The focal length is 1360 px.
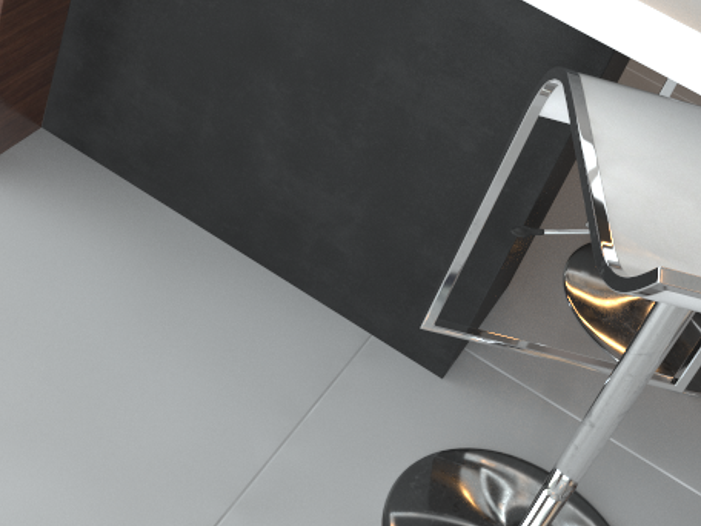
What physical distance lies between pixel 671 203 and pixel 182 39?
0.84 metres

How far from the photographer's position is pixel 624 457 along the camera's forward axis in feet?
6.62

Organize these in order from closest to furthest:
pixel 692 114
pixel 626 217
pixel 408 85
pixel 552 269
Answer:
pixel 626 217
pixel 692 114
pixel 408 85
pixel 552 269

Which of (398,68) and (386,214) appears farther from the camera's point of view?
(386,214)

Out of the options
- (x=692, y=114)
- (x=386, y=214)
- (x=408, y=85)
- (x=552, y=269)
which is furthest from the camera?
(x=552, y=269)

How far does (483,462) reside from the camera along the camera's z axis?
191cm

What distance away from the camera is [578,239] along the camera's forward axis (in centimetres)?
238

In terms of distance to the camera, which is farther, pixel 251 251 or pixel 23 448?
pixel 251 251

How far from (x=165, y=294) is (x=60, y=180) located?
0.88 ft

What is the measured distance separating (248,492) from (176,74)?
61cm

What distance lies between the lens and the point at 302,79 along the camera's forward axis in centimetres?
186

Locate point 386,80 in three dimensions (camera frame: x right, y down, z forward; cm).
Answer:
(5, -24, 180)

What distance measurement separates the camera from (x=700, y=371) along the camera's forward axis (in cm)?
220

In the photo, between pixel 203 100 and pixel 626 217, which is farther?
pixel 203 100

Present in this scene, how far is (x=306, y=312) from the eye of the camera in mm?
2021

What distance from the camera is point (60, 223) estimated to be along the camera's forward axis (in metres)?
1.99

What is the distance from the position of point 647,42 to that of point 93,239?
926 millimetres

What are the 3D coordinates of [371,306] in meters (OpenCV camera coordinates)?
(0.03, 0.06, 2.01)

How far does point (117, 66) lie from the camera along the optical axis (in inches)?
78.7

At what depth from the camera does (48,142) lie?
2112 millimetres

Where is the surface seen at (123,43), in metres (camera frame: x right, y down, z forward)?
(-0.34, -0.32, 1.97)

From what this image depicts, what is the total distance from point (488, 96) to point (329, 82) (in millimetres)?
229

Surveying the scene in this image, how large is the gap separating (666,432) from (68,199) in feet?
3.15
